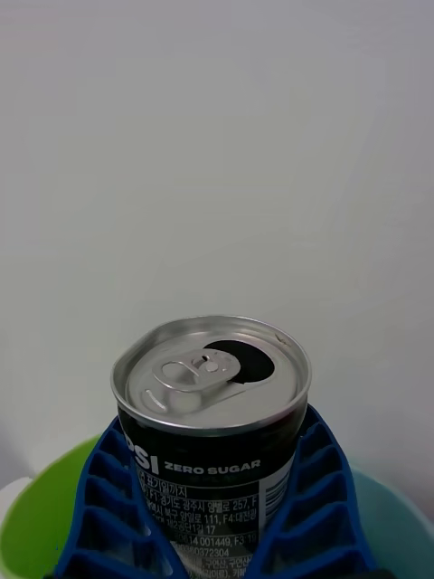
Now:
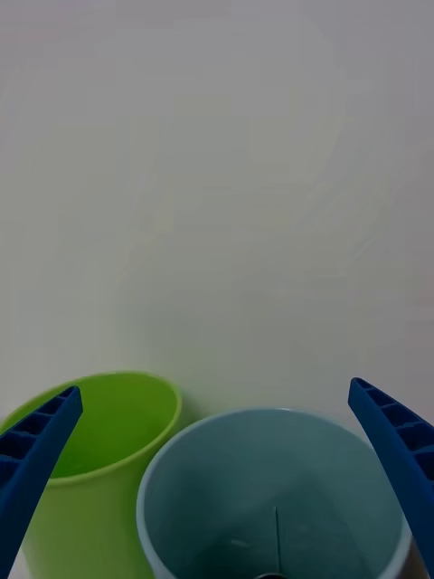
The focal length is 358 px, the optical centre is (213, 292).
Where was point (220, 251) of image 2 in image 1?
[211, 295]
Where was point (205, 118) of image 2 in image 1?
[172, 159]
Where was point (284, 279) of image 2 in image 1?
[282, 319]
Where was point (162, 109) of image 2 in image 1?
[127, 154]
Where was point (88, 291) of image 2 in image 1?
[89, 345]
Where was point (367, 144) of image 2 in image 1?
[349, 164]
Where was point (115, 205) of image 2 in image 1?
[99, 257]
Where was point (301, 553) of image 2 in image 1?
out of view
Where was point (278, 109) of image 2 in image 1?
[245, 139]
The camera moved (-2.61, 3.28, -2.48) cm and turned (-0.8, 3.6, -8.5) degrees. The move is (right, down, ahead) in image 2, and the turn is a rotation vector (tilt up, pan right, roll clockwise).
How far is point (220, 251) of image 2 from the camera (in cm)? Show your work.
Same point in image 1: (211, 295)
Lens distortion: small
Corrected for the turn = (211, 295) rotated by (0.8, -3.6, 8.5) degrees = (188, 288)
Shift in y = 288 - 251 = 37 px
Pixels from centre = 288 - 292 = -4 px
Depth = (focal length · move down - pixels from centre · move ahead) / shift = (358 · 3.28 - (-4) · (-2.48)) / 37 = (1174.24 - 9.92) / 37 = 1164.32 / 37 = 31.5 cm
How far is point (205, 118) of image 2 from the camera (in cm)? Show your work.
Same point in image 1: (172, 159)
Lens distortion: small
Corrected for the turn = (172, 159) rotated by (0.8, -3.6, 8.5) degrees = (170, 146)
Shift in x = 170 - 205 = -35 px
Pixels from centre = 170 - 213 = -43 px
Depth = (focal length · move right - pixels from centre · move ahead) / shift = (358 · (-2.61) - (-43) · (-2.48)) / (-35) = (-934.38 - 106.64) / (-35) = -1041.02 / (-35) = 29.7 cm
